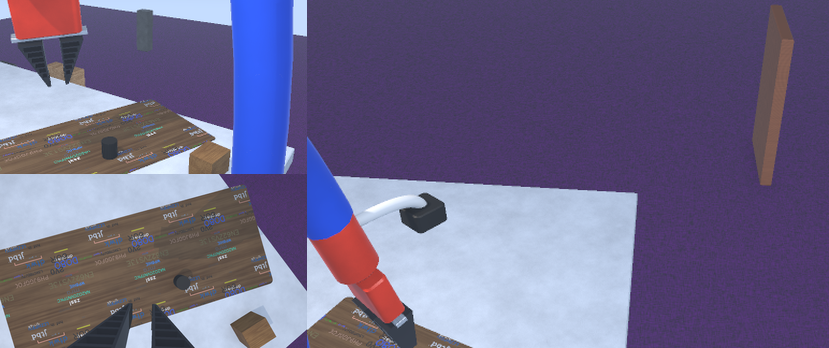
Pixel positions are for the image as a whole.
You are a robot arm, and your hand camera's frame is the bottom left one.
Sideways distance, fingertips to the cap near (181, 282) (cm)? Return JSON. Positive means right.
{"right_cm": 6.1}
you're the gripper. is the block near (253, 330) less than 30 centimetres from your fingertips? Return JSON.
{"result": true}
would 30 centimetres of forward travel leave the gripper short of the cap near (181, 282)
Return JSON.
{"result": false}
